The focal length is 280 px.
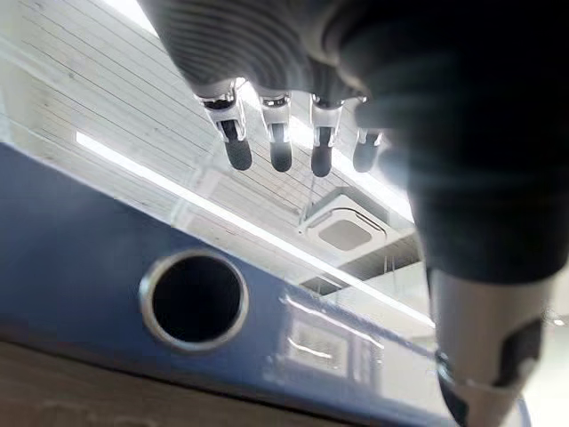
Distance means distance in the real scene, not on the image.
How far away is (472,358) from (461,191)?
0.042m

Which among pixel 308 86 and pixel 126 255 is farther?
pixel 126 255

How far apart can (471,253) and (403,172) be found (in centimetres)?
2.3

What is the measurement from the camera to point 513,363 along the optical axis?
0.068 metres

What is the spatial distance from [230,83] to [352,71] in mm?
50

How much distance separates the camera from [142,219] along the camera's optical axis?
12.5 cm

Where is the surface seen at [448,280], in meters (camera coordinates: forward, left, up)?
(0.067, -0.038, -0.012)

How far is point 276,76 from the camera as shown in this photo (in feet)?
0.283

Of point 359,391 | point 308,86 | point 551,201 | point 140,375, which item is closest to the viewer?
point 551,201

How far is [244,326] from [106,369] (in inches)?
2.31

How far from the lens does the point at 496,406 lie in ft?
0.256

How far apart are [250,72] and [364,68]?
0.135 ft

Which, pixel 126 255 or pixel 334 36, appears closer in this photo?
pixel 334 36

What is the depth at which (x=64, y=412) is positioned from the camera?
0.110 metres

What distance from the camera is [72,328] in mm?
107

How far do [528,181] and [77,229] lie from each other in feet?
0.481

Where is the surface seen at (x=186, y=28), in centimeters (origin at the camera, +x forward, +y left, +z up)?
(7.4, 2.8, 5.4)

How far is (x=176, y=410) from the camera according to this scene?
127 mm

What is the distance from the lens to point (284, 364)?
0.146 m

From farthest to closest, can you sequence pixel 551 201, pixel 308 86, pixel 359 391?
pixel 359 391
pixel 308 86
pixel 551 201

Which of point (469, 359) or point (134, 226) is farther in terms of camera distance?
point (134, 226)

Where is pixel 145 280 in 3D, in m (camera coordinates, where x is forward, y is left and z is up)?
(0.121, 0.063, -0.022)

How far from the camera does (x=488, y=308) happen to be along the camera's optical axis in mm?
64
